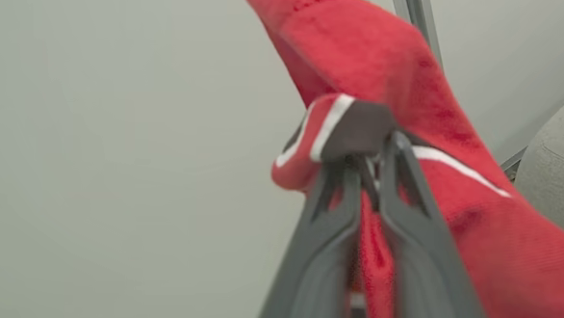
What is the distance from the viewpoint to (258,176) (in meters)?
0.641

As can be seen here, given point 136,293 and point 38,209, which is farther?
point 136,293

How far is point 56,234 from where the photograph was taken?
551mm

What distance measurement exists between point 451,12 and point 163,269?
56.8cm

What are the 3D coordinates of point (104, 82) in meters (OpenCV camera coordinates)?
(-0.182, -0.081, 0.528)

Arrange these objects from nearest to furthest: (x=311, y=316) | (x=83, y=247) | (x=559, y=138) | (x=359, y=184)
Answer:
(x=311, y=316), (x=359, y=184), (x=559, y=138), (x=83, y=247)

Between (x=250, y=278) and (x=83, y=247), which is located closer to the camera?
(x=83, y=247)

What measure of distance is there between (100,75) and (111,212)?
5.97 inches

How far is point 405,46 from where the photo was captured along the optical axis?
9.6 cm

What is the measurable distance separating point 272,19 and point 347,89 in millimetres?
24

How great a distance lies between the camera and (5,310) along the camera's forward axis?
0.550 meters

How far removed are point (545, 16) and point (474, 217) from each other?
0.935 metres

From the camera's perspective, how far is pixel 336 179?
0.089 metres

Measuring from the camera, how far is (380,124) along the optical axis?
8.9cm

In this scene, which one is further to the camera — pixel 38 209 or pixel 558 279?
pixel 38 209

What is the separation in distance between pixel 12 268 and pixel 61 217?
6.5 centimetres

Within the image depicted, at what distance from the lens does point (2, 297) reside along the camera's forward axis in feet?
1.788

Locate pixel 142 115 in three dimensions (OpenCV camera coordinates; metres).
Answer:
(-0.150, -0.050, 0.555)

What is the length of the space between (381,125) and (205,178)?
1.748 feet

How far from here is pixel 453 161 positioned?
0.090m

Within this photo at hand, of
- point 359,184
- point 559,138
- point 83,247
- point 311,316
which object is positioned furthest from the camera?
point 83,247

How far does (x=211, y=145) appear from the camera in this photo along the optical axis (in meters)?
0.601

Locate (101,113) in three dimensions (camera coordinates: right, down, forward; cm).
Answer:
(-18.6, -5.0, 53.5)
